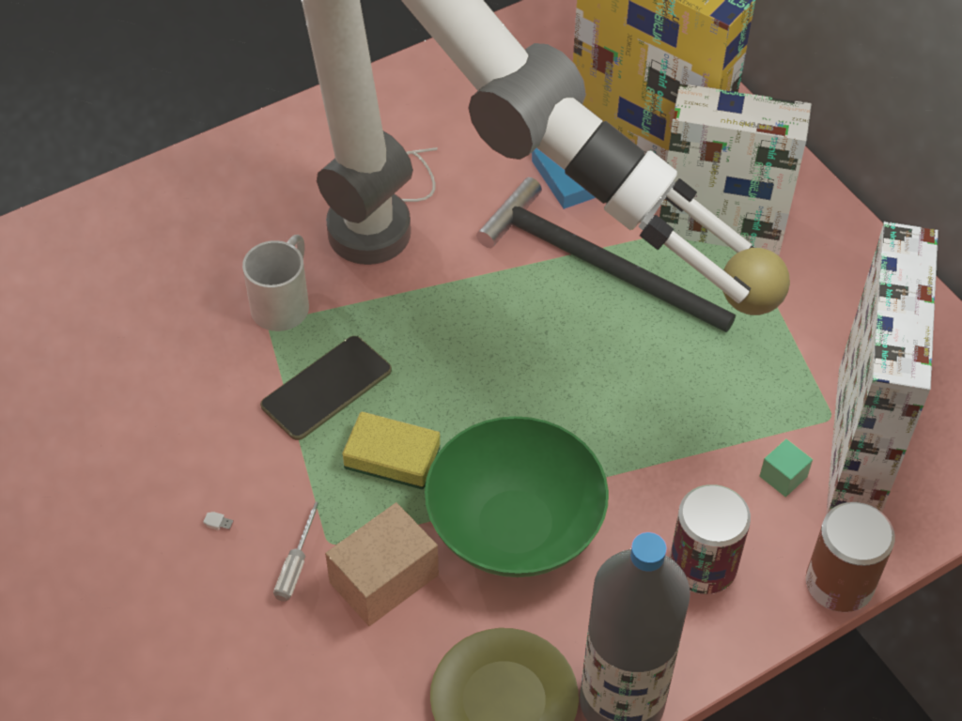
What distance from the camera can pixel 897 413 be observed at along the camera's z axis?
5.306 ft

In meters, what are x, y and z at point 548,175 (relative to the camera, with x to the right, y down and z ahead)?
(0.086, -0.236, 2.071)

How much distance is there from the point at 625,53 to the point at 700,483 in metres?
0.535

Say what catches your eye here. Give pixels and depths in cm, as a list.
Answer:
- box [382, 563]: 168.3 cm

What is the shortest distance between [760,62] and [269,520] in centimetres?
91.0

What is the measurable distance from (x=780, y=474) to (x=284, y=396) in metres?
0.570

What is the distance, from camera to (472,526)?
177.9 cm

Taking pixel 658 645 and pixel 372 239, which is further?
pixel 372 239

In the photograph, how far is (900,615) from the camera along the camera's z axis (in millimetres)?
2477

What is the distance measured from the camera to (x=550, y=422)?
1789 millimetres

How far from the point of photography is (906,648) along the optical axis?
250.6 cm

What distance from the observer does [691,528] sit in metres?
1.659

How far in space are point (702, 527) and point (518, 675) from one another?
24.4cm

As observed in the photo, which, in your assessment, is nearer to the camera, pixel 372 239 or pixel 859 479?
pixel 859 479

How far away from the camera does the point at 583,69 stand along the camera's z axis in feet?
6.674

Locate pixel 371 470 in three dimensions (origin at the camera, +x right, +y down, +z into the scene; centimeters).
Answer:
(-12.2, 12.3, 181.3)

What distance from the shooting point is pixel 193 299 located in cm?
197.4

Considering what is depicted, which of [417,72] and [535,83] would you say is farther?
[417,72]
